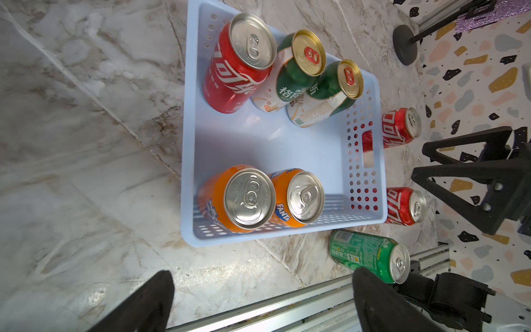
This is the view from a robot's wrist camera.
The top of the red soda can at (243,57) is 4.5 inches above the tabletop.
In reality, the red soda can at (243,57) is 2.4 inches wide.
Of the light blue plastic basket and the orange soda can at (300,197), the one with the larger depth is the light blue plastic basket.
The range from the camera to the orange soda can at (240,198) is 6.7 inches.
